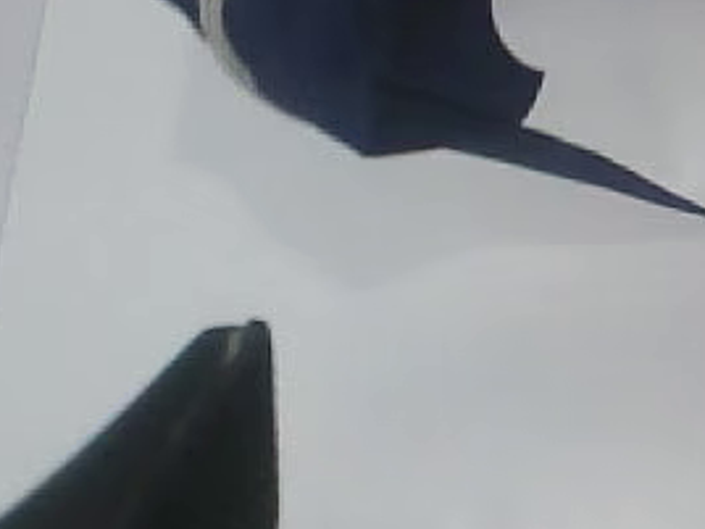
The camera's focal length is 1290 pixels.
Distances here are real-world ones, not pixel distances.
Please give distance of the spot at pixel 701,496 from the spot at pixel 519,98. 17.3 cm
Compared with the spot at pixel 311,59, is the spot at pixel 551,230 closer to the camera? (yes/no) No
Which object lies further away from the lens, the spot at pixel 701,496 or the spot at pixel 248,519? The spot at pixel 701,496
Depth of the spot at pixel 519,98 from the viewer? 31.9 cm
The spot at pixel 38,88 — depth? 71.6 cm
